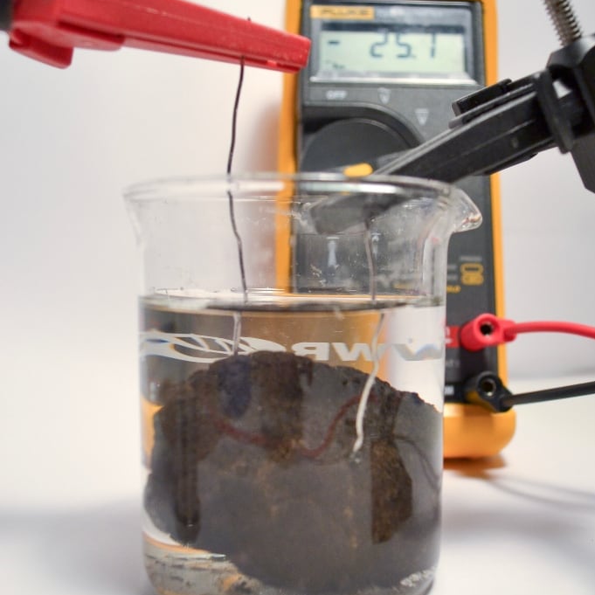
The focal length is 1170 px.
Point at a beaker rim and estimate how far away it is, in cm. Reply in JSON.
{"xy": [282, 183], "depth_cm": 25.3}
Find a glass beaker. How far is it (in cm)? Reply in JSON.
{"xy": [294, 395], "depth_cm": 25.7}
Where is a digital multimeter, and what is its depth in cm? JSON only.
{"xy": [402, 108], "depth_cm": 44.8}
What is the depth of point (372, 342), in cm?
27.7
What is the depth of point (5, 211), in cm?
49.4
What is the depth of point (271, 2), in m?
0.523
